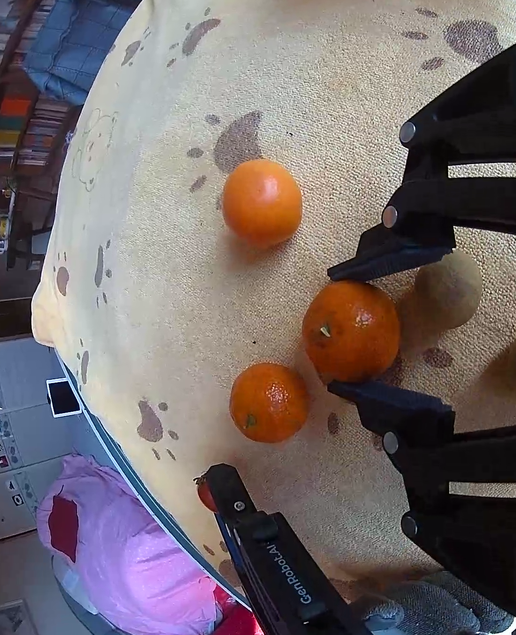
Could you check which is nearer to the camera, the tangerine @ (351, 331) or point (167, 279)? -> tangerine @ (351, 331)
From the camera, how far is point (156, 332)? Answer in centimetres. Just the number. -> 21.0
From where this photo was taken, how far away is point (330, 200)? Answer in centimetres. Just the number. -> 12.6
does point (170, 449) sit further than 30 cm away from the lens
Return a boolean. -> False
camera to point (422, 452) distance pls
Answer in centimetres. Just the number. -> 6.1
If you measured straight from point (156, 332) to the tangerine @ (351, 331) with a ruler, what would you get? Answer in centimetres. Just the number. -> 15.7
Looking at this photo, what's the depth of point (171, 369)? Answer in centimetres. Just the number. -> 20.7
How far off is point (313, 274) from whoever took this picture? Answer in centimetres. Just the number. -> 13.5
